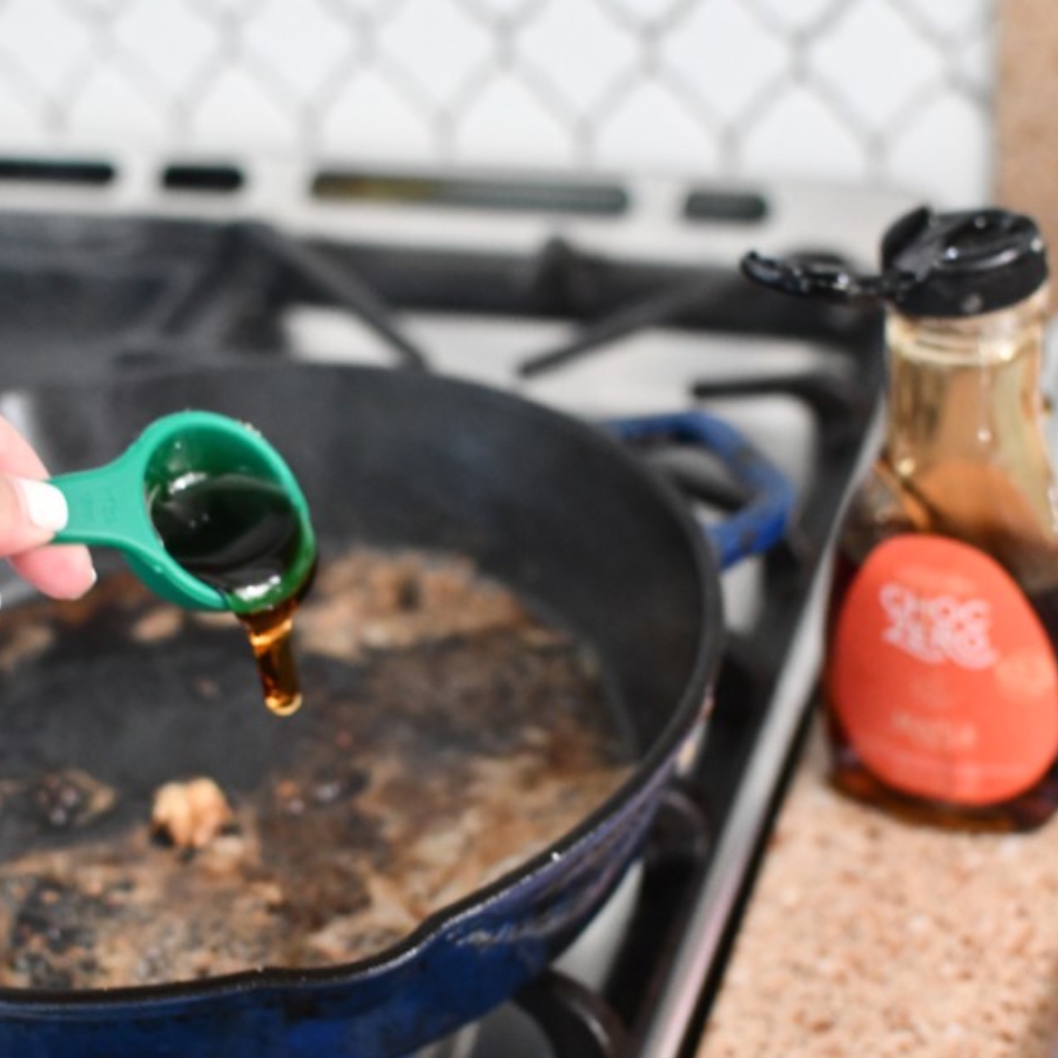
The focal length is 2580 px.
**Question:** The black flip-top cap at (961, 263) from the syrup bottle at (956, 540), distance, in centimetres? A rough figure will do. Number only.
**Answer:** 8

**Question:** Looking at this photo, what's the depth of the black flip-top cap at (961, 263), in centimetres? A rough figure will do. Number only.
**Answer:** 62

